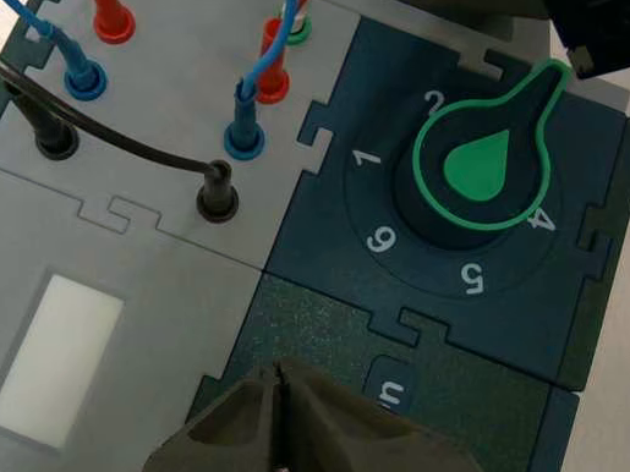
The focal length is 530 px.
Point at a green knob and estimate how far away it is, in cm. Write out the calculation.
Pixel: (476, 165)
Edge pixels: (481, 101), (530, 214)
Span in pixels = sqrt((530 - 481)**2 + (214 - 101)**2) = 123 px
True span ~ 3.8 cm
Distance = focal length * true span / span in pixels = 530 * 3.8 / 123 = 16.4 cm
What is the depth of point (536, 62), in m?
0.186
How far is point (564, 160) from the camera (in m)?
0.180
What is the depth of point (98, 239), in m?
0.169
